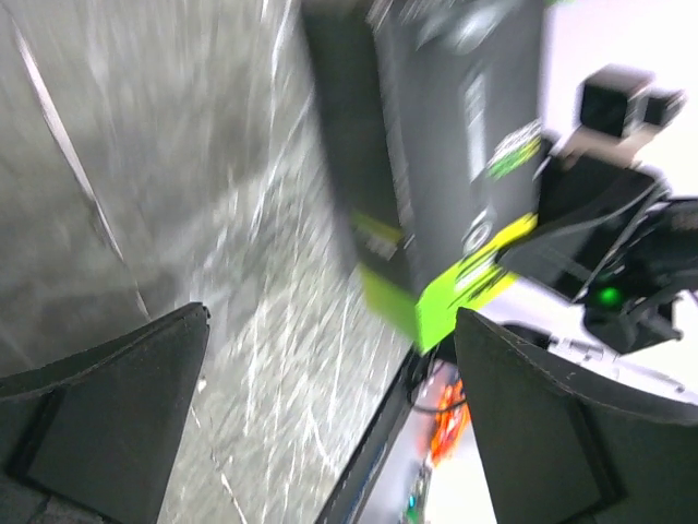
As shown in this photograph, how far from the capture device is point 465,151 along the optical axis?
196 millimetres

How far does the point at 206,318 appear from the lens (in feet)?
0.496

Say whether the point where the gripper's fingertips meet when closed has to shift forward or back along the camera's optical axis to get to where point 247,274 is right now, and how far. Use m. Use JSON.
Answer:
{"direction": "forward", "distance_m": 0.044}

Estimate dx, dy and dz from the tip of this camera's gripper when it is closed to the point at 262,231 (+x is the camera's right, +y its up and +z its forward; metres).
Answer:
(-0.033, 0.033, 0.046)

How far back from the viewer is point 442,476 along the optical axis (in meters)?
1.030

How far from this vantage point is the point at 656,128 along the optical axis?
0.975ft

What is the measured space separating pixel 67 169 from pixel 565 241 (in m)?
0.272

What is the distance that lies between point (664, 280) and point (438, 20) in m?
0.319

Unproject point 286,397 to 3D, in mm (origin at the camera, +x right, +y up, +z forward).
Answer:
(-37, -81, 261)

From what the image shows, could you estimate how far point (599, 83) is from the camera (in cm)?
29.7

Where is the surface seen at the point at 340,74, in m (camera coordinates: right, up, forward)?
(-0.003, 0.079, 0.178)

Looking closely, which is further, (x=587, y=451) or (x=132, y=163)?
(x=132, y=163)

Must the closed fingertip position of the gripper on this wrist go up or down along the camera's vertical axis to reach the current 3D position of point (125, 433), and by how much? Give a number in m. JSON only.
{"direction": "down", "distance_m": 0.020}

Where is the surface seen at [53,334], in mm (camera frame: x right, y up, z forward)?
(-83, -20, 119)

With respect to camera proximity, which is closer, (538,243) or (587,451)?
(587,451)

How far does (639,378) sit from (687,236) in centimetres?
25.5

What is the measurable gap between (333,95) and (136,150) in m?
0.094

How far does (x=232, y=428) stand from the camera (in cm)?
21.7

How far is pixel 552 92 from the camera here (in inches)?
24.55

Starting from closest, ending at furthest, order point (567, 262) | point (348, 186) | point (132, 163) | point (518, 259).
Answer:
point (132, 163) < point (348, 186) < point (518, 259) < point (567, 262)

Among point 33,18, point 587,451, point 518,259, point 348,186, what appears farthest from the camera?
point 518,259

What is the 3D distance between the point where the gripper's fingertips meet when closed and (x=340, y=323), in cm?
16.0

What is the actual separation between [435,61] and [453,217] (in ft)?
0.249

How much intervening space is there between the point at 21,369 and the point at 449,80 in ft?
0.574

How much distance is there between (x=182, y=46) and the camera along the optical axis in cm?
13.2

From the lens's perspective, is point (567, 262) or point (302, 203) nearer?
point (302, 203)

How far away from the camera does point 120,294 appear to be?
13.6cm
